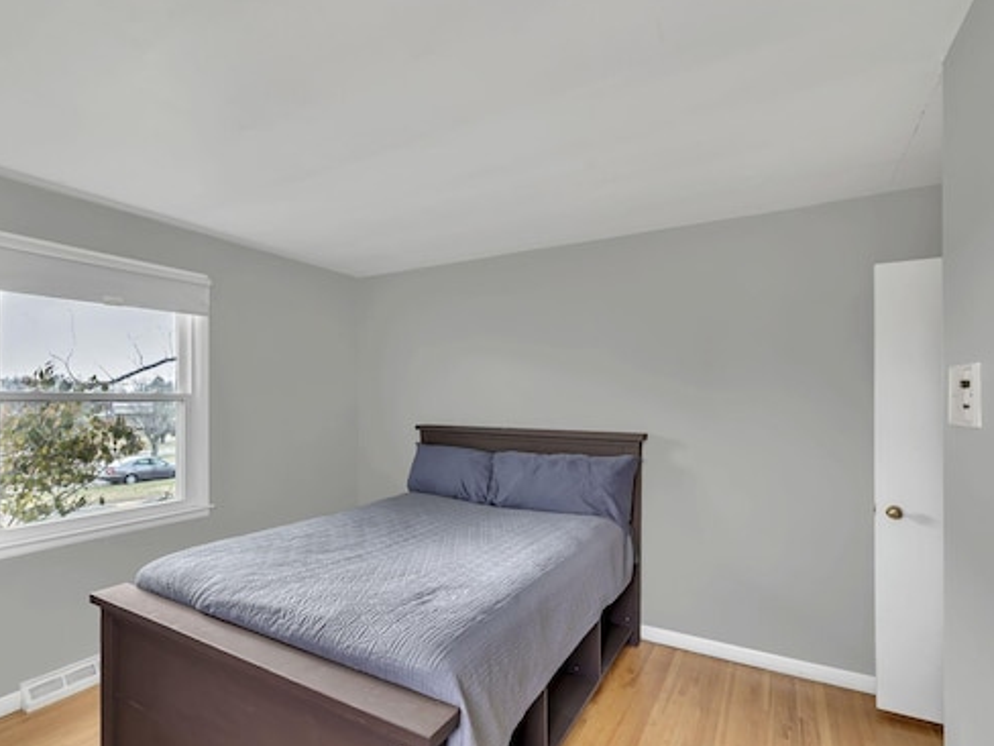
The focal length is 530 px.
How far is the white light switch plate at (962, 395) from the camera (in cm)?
127.6
